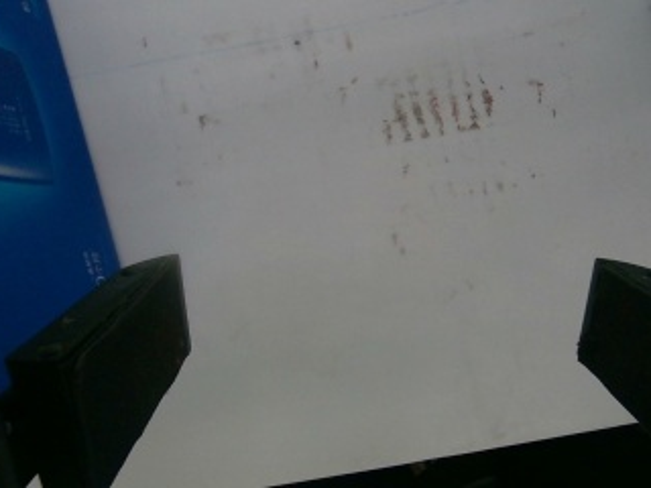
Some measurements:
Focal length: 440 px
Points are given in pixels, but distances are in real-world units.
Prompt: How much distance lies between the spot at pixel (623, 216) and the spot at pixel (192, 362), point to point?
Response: approximately 12.1 inches

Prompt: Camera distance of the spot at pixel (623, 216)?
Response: approximately 11.3 inches

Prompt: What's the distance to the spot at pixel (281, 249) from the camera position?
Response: approximately 11.5 inches

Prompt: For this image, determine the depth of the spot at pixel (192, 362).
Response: approximately 12.0 inches

